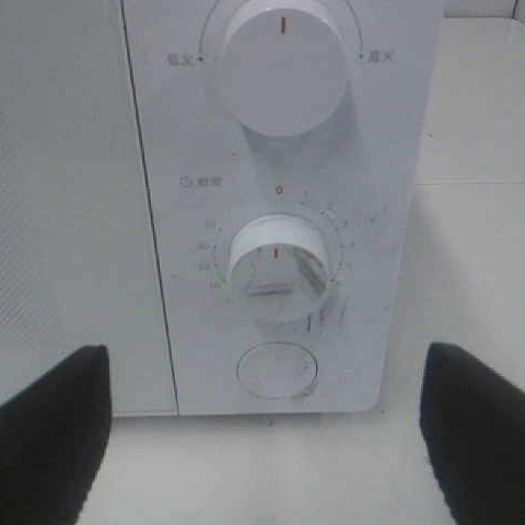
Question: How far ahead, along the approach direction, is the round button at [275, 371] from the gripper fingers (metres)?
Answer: 0.105 metres

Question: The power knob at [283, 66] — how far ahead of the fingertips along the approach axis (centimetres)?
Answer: 5.7 centimetres

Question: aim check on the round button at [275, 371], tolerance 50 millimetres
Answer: Nope

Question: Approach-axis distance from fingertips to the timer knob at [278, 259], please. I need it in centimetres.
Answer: 7.2 centimetres

